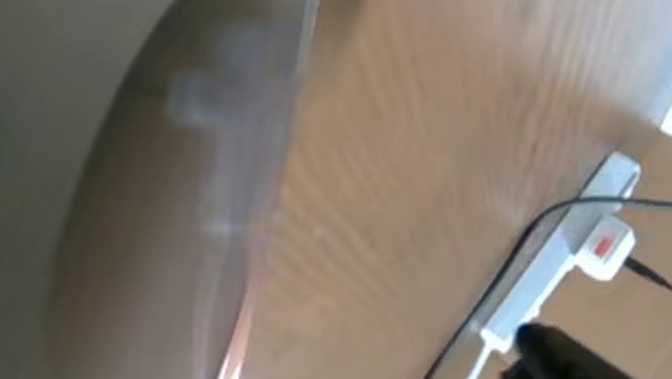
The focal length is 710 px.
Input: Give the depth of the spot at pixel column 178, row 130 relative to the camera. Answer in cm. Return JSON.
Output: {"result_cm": 10.3}
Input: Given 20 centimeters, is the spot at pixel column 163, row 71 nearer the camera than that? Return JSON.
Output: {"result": true}
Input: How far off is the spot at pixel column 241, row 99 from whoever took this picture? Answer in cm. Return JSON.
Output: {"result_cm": 11.3}
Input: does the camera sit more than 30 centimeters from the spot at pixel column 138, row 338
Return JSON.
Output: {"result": false}
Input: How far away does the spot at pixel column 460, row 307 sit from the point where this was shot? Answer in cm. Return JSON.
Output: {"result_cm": 48.3}
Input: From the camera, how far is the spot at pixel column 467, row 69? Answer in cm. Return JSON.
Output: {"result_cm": 19.8}
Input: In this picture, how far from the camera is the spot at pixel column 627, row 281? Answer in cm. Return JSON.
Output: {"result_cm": 104.4}
